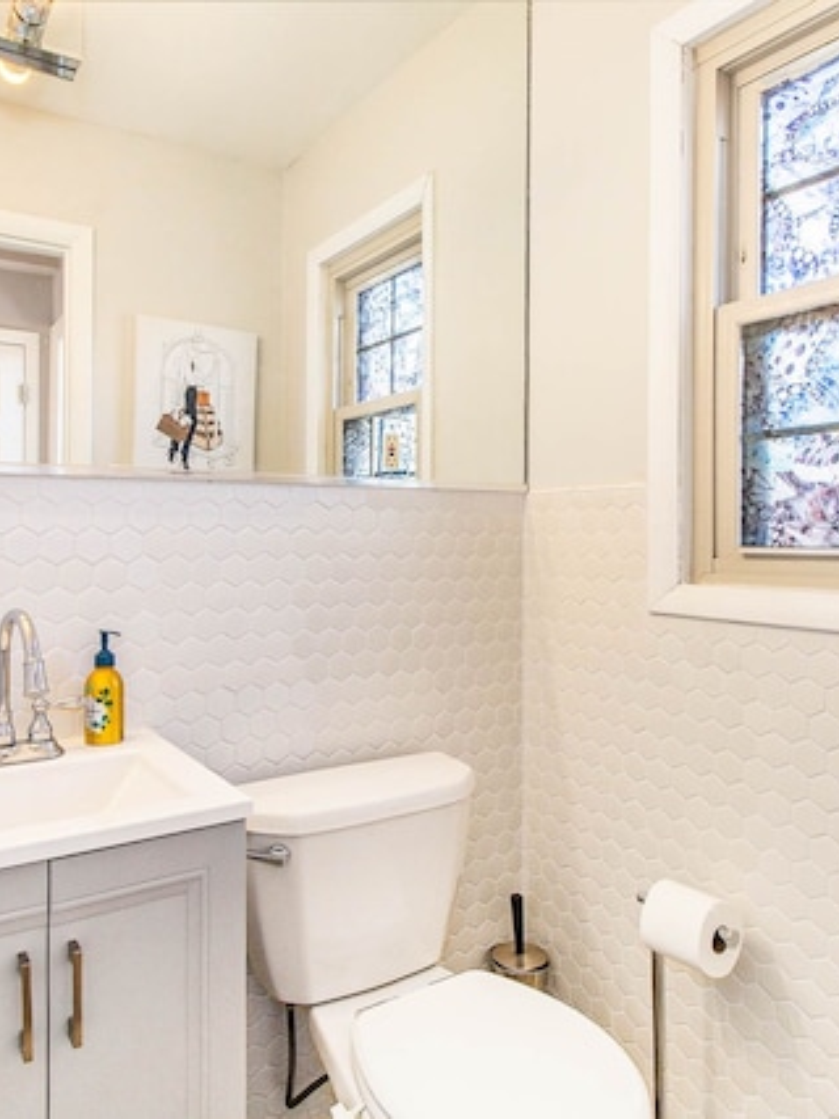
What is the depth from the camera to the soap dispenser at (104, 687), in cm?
137.0
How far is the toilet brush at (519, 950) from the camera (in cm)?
178.6
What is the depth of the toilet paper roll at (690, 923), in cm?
136.4
